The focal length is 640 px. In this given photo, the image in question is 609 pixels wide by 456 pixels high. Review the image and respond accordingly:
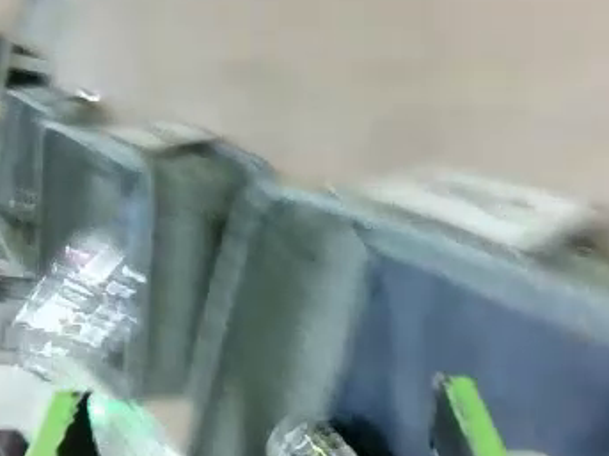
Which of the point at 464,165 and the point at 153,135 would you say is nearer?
the point at 464,165

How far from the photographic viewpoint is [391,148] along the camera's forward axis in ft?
1.385

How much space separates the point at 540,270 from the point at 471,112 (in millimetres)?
157

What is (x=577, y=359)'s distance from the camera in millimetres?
297

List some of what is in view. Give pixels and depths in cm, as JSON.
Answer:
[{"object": "plastic bin", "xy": [91, 187], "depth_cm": 72.3}]

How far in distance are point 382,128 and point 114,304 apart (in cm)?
28.6

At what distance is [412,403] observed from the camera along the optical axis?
0.379 metres

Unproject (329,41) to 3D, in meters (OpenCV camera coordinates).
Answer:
(0.020, -0.144, 0.482)

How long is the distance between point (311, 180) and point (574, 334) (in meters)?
0.243

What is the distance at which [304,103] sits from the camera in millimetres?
498

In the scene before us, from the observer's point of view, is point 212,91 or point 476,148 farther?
point 212,91

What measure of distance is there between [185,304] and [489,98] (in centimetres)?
27.7

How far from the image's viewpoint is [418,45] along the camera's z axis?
1.352ft

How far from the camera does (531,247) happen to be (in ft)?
0.859

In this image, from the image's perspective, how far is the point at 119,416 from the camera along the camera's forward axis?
975 millimetres

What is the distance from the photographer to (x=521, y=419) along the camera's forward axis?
0.321m

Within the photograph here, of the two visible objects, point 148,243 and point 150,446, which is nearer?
point 148,243

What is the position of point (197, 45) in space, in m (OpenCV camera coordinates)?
(-0.110, -0.192, 0.646)
